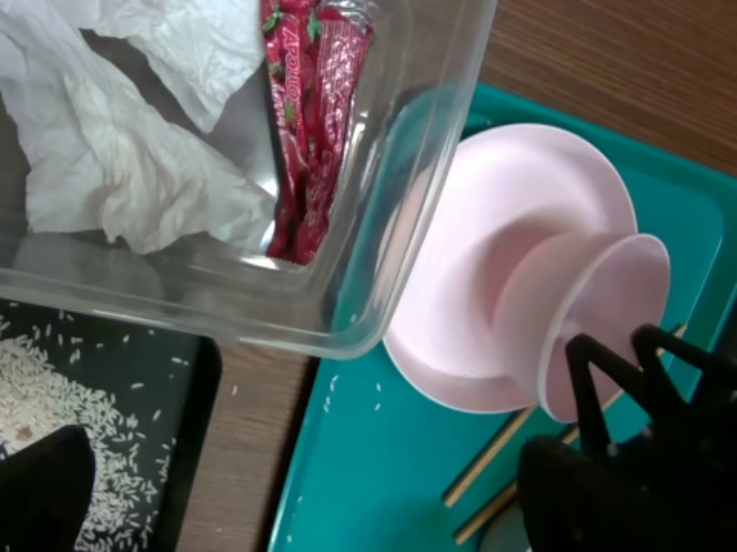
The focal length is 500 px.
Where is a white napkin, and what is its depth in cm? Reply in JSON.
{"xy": [128, 177], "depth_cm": 24.0}
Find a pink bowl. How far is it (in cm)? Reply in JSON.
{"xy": [547, 301], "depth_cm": 28.0}
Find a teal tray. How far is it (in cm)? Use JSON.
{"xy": [380, 459], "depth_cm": 34.5}
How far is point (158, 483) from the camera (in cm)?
31.2
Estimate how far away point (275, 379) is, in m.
0.32
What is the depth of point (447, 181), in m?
0.30
